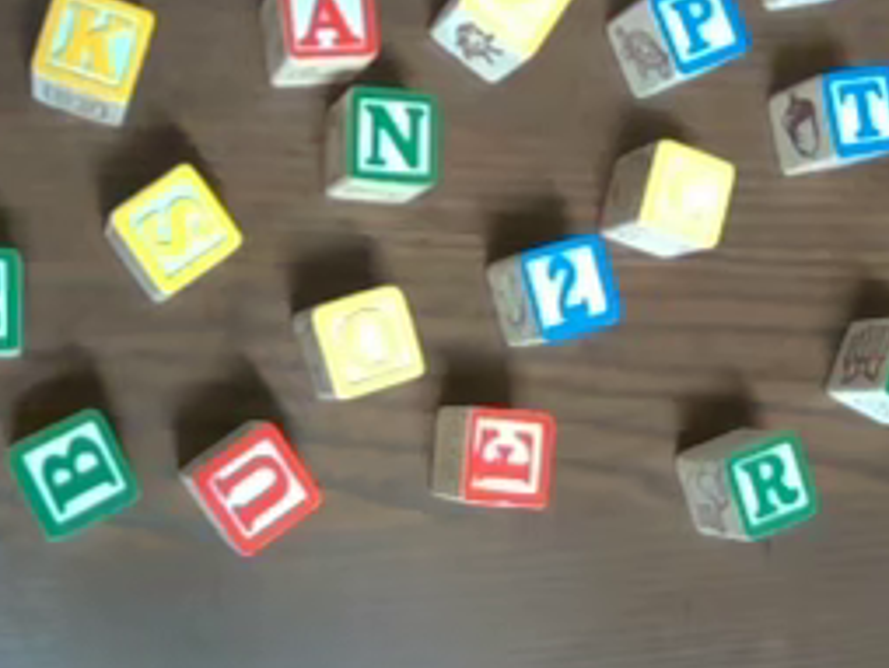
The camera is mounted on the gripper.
depth to the wooden cube at 92,43 (mm): 338
the yellow block at 169,225 est. width (mm): 33
viewer distance to the yellow block at 169,225 (mm): 340
